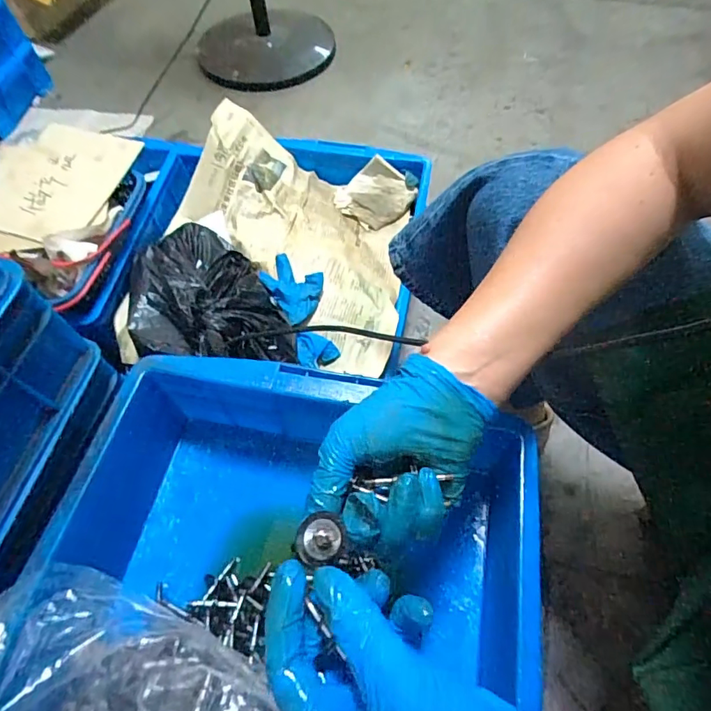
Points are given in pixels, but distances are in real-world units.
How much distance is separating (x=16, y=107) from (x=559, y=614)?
4.558 feet

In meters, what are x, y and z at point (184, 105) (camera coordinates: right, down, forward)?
(-0.397, -0.587, 1.118)

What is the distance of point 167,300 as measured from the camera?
24.37 inches

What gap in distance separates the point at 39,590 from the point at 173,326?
1.054 feet

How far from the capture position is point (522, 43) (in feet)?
3.832

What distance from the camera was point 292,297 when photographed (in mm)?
670

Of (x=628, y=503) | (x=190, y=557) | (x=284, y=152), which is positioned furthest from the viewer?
(x=284, y=152)

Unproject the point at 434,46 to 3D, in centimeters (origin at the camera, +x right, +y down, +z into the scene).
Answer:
(19.9, -78.1, 116.4)

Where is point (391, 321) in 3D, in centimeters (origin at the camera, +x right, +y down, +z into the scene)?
(5.2, -5.1, 69.5)

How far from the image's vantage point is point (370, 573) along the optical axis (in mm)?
243

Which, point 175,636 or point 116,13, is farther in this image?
point 116,13

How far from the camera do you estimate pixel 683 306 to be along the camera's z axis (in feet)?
1.214

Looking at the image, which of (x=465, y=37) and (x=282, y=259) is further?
(x=465, y=37)

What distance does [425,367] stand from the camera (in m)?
0.282

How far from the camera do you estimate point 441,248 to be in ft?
1.572

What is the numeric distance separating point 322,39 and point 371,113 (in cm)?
35.7

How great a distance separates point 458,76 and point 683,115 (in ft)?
3.361

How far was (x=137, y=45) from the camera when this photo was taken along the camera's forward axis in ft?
4.106

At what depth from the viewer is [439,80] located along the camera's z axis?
1127 mm

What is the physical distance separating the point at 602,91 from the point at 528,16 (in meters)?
0.306

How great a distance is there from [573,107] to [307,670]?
4.028 feet

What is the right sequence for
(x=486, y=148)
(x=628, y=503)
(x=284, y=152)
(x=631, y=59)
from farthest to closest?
(x=631, y=59) > (x=486, y=148) > (x=284, y=152) > (x=628, y=503)

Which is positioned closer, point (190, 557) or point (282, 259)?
point (190, 557)
